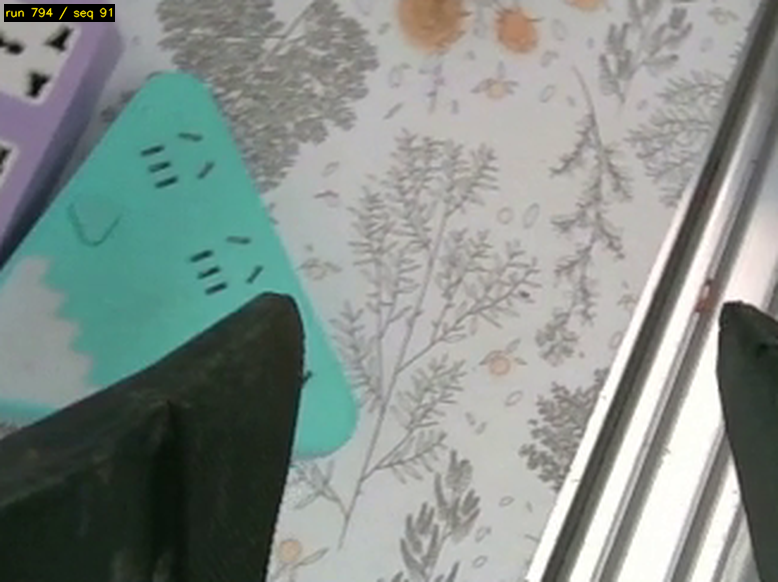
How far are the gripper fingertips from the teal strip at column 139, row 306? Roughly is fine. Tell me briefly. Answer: Measured from the fingertips, the teal strip at column 139, row 306 is 8 inches away.
